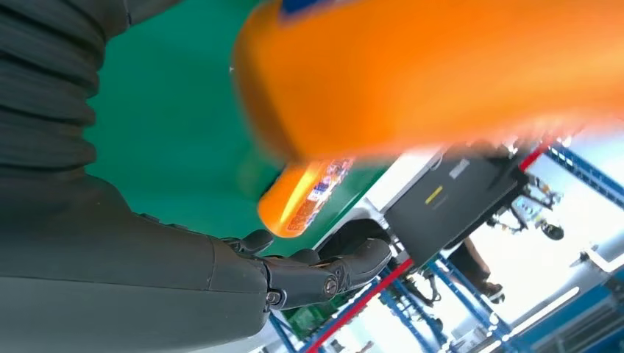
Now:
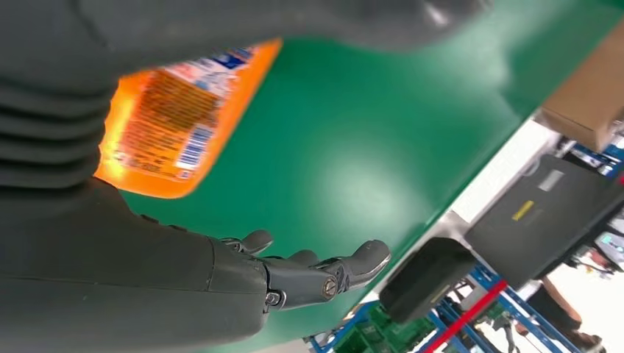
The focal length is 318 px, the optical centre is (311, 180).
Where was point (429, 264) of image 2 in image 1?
[344, 246]
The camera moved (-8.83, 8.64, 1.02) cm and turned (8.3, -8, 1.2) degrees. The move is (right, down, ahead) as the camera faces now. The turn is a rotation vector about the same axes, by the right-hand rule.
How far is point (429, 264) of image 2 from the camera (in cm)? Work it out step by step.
In image 1: (344, 246)
Lens distortion: small
Without the rotation = (344, 246) rotated by (-8.3, 8, -1.2) degrees = (394, 297)
Parallax in x = 394 − 429 = -35 px
Pixels from centre = 394 − 311 = 83 px
Depth = (focal length × move right − pixels from centre × move ahead) / parallax = (318 × (-8.83) − 83 × 1.02) / (-35) = (-2807.94 − 84.66) / (-35) = -2892.6 / (-35) = 82.6 cm
